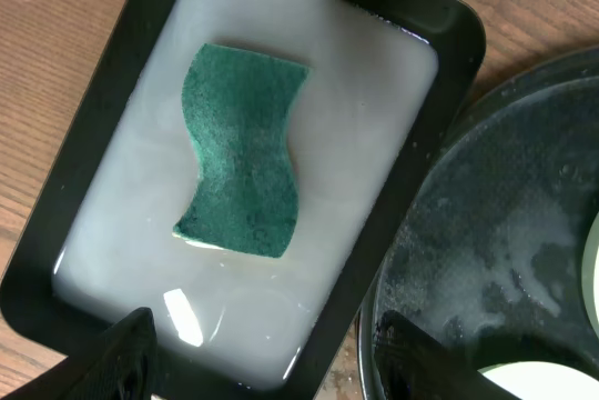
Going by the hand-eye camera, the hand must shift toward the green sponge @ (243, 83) up.
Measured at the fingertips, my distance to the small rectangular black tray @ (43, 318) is 7.1 inches.
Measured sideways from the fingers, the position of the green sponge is 0.5 inches to the left.
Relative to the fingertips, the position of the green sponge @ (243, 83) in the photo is higher.
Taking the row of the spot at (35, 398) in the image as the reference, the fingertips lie above it.
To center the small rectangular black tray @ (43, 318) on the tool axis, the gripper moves 5.2 inches to the left and 3.3 inches down.
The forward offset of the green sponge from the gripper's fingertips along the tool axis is 5.4 inches.
